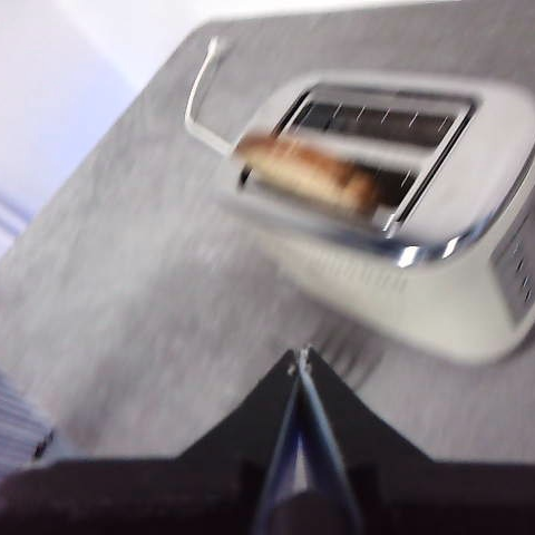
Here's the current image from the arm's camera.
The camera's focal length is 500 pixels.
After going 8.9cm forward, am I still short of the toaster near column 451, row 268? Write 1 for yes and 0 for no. 1
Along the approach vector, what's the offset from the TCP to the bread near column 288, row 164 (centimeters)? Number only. 25.7
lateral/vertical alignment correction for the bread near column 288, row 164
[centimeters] left 1.0; up 1.0
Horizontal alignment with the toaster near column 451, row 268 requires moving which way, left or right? right
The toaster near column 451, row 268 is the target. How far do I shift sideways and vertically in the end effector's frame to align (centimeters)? right 8.9; down 3.7
